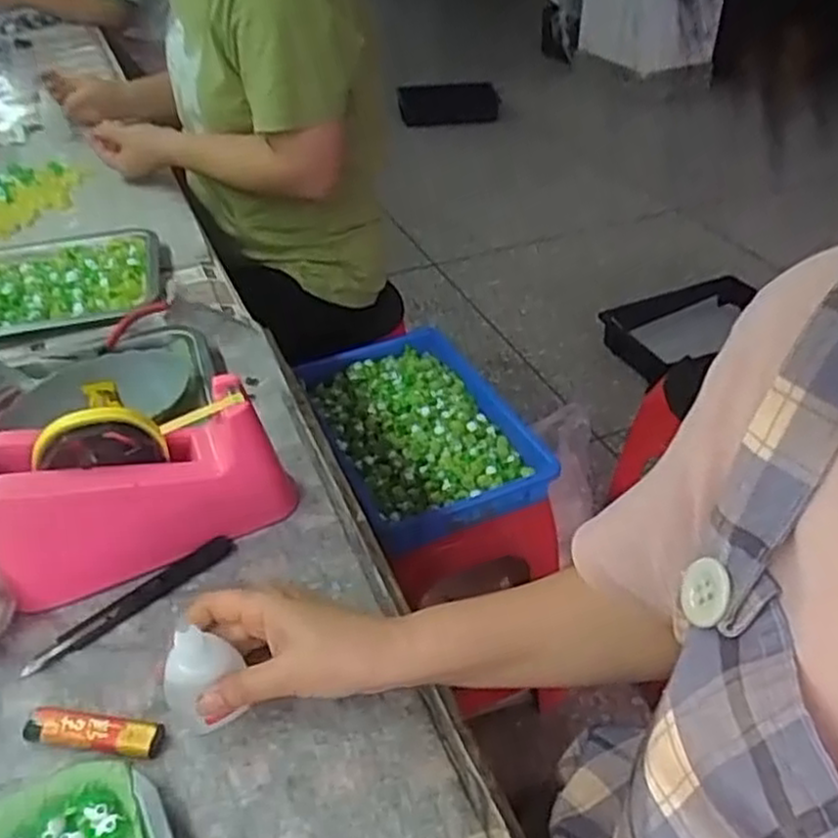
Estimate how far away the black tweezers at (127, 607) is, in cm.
51.6
